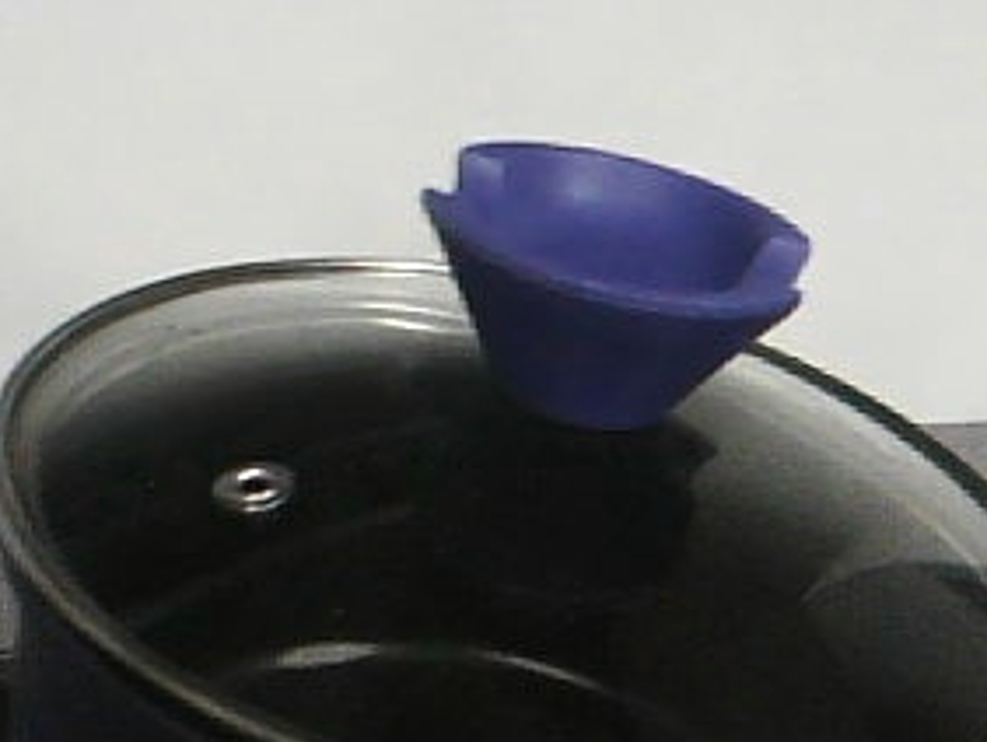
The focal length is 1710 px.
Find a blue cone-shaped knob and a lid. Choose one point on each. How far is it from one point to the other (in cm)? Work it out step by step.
Blue cone-shaped knob: at (607, 320), depth ≈ 22.7 cm
Lid: at (295, 519), depth ≈ 23.9 cm
Offset across the image ≈ 5.1 cm
Depth offset = 23.9 - 22.7 = 1.2 cm
Total distance = √(offset across the image² + depth offset²) = √(5.1² + 1.2²) = 5.2 cm
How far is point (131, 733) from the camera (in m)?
0.219
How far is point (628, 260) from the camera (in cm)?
26.8
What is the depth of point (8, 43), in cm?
45.5
